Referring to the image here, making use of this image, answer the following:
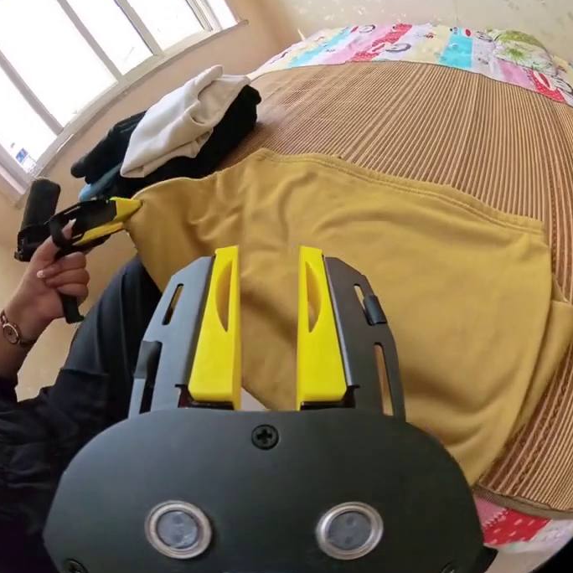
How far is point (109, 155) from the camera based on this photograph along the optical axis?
1.661 feet

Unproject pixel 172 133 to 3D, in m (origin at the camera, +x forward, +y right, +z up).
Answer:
(0.404, -0.249, 0.332)

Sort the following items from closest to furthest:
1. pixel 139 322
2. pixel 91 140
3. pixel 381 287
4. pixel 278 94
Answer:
1. pixel 381 287
2. pixel 139 322
3. pixel 278 94
4. pixel 91 140

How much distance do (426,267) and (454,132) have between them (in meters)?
0.329

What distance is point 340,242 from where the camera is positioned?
0.982 feet

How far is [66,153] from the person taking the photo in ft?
2.981

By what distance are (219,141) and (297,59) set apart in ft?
2.778

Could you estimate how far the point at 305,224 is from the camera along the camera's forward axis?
329 mm

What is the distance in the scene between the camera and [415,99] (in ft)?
1.341

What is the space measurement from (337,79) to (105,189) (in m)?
0.845

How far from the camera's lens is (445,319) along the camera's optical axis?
218 mm

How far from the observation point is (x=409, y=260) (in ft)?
0.854

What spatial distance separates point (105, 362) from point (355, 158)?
63.9cm

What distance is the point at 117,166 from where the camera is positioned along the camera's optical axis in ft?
1.718

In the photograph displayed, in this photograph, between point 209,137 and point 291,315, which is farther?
point 209,137

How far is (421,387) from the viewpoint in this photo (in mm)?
203

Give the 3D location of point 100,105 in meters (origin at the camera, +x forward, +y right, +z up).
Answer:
(0.898, -1.194, 1.136)

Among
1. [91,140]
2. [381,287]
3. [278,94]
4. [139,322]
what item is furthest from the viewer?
[91,140]

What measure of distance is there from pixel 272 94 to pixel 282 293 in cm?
81.4

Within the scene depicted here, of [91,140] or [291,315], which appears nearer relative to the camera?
[291,315]

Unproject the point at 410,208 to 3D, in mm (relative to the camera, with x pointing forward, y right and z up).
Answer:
(277, 167, 99)

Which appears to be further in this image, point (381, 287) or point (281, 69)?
point (281, 69)

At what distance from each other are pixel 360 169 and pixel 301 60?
1.012 meters
